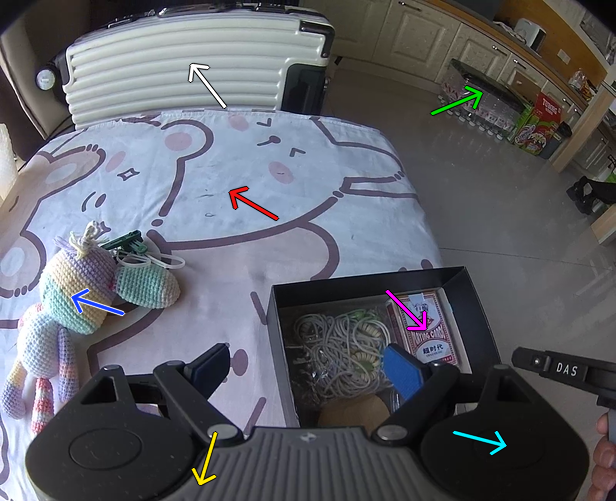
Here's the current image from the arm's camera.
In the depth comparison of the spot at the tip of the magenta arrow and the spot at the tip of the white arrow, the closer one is the spot at the tip of the magenta arrow.
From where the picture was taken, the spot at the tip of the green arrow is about 859 mm away.
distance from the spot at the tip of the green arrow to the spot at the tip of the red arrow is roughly 1205 mm
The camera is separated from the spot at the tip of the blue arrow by 179 mm.
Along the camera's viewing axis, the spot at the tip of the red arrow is 332 mm out.
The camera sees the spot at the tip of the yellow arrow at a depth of 43 mm.
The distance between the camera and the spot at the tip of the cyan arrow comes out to 47 mm.
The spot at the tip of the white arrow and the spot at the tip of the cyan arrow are 524 mm apart.
